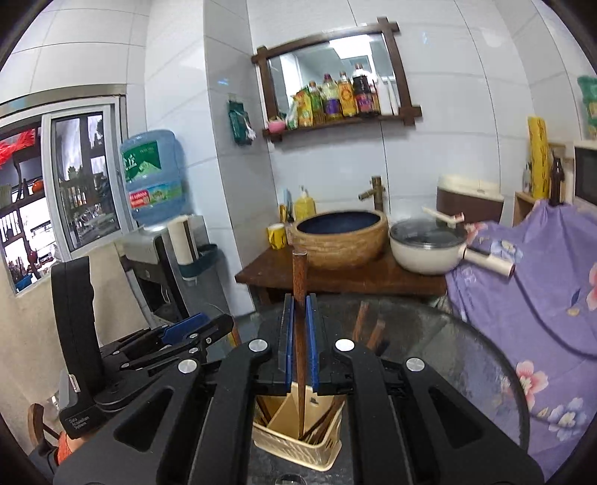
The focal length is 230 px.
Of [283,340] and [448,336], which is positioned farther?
[448,336]

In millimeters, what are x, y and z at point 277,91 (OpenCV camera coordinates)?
(-109, -795, 1032)

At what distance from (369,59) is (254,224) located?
989 millimetres

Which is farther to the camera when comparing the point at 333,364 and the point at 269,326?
the point at 269,326

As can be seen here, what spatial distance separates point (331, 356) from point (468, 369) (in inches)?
17.68

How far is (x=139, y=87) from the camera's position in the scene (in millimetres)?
823

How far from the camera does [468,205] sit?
66.2cm

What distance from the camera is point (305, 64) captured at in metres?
0.918

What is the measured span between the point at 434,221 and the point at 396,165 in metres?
0.346

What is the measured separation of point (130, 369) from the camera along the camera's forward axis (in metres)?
0.102

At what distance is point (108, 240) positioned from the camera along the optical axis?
2.685ft

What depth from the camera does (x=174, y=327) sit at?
0.185 meters

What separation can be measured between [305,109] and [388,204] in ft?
1.952

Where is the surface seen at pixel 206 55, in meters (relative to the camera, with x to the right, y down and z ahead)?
(-0.392, -0.790, 0.678)

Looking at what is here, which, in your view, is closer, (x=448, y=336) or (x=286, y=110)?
(x=448, y=336)

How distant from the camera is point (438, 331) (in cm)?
43.4

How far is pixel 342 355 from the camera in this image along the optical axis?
0.240 feet
